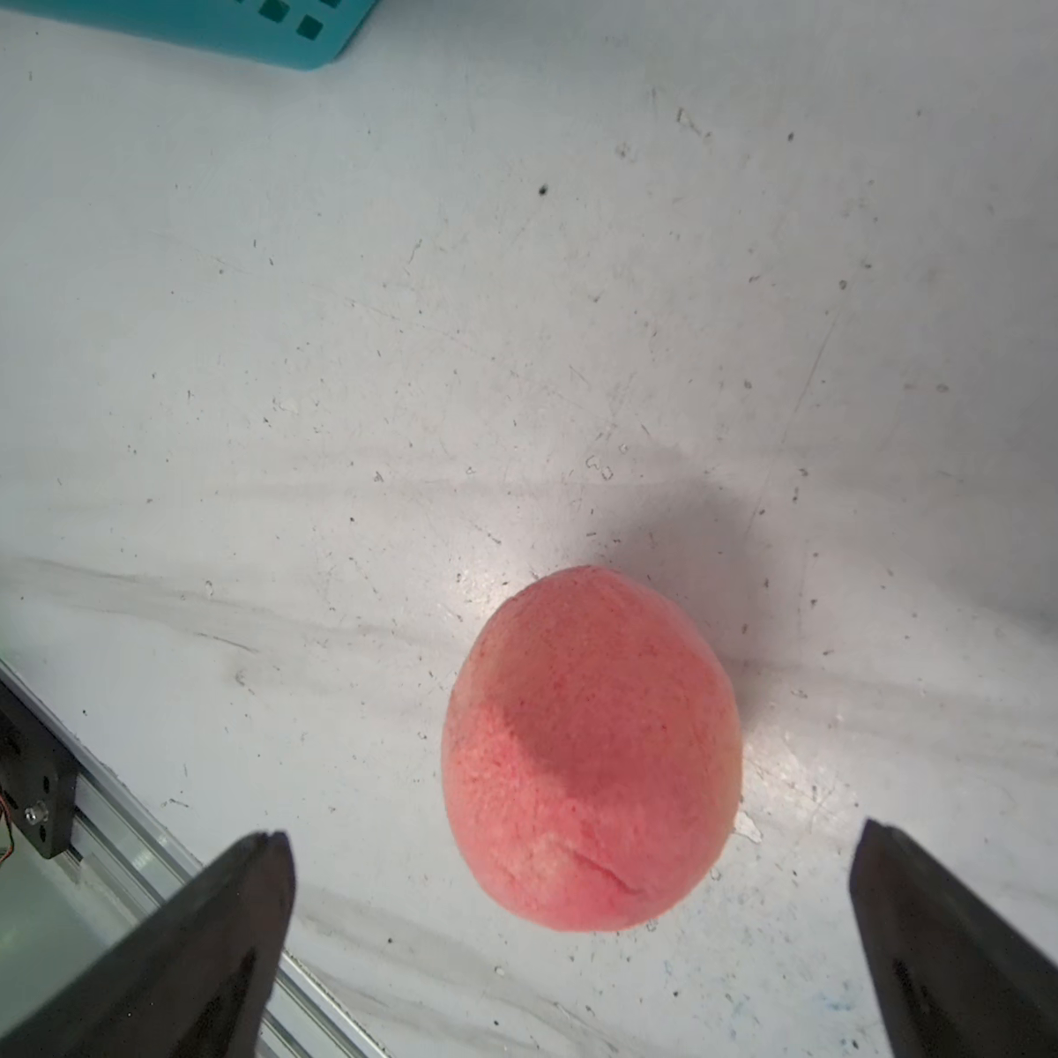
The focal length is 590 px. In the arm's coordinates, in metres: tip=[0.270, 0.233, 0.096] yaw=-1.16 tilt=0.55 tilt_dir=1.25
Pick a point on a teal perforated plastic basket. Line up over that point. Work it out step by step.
Teal perforated plastic basket: pixel (298, 34)
Spot straight below the gripper: (612, 805)
Gap right in the image ≈ -0.109 m
Gap up in the image ≈ 0.172 m
Image right, in the arm's axes = (cos(yaw), sin(yaw)) = (cos(-1.16), sin(-1.16)) = (0.399, -0.917)
Image up, in the arm's axes = (-sin(yaw), cos(yaw)) = (0.917, 0.399)
Move = gap right × image right + gap up × image up = -0.109 × (0.399, -0.917) + 0.172 × (0.917, 0.399) = (0.114, 0.169) m
New position = tip + move = (0.270, 0.233) + (0.114, 0.169) = (0.384, 0.402) m
Length of the move = √(0.114² + 0.169²) = 0.204 m
Lined up already (within 0.02 m)? 0.204 ≥ 0.02, so no
